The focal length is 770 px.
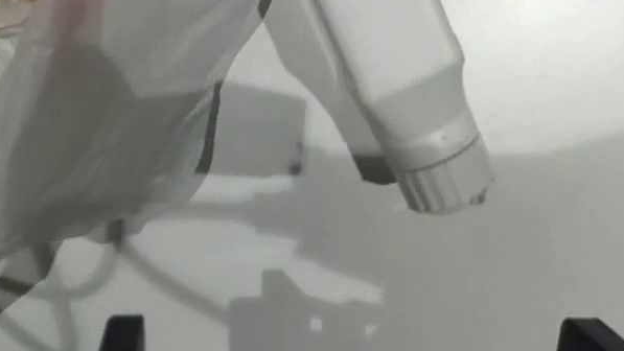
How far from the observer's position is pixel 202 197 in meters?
0.30

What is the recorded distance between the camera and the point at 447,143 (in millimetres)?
249

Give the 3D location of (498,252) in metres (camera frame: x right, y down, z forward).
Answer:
(0.073, 0.031, 0.317)

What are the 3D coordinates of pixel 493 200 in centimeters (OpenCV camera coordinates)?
(7.0, 1.0, 31.0)

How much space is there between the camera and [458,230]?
31.3cm

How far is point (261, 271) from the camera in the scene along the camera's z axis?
31.4 cm

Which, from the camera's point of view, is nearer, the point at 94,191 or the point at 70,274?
the point at 94,191

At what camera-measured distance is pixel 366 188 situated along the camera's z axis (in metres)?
0.30

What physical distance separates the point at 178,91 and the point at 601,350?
0.551 feet

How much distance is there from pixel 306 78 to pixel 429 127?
2.44 inches

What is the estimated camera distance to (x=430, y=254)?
0.32 metres

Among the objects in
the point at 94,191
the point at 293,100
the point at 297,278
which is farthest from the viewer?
the point at 297,278

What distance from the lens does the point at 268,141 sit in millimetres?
297

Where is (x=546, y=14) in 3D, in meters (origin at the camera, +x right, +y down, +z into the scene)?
(0.081, -0.056, 0.290)

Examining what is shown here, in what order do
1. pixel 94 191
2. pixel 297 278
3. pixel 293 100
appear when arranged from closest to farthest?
pixel 94 191
pixel 293 100
pixel 297 278

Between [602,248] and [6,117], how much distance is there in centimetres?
23.2

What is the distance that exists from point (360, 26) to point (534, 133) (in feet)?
0.34

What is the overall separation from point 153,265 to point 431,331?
12.0cm

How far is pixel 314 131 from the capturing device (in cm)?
29.6

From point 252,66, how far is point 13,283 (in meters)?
0.13

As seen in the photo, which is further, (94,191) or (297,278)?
(297,278)

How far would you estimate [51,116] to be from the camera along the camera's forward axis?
215 millimetres
